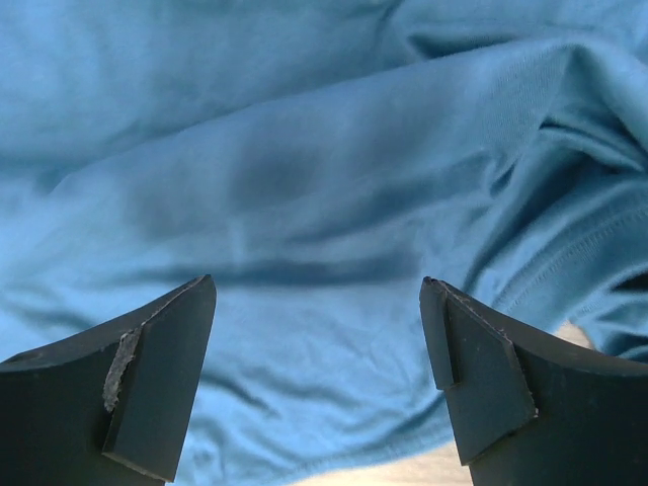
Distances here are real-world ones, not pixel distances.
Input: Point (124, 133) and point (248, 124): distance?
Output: approx. 2.1 inches
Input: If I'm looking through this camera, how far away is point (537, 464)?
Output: approx. 3.0 inches
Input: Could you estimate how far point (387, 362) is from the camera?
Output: approx. 8.0 inches
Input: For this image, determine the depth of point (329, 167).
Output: approx. 6.3 inches
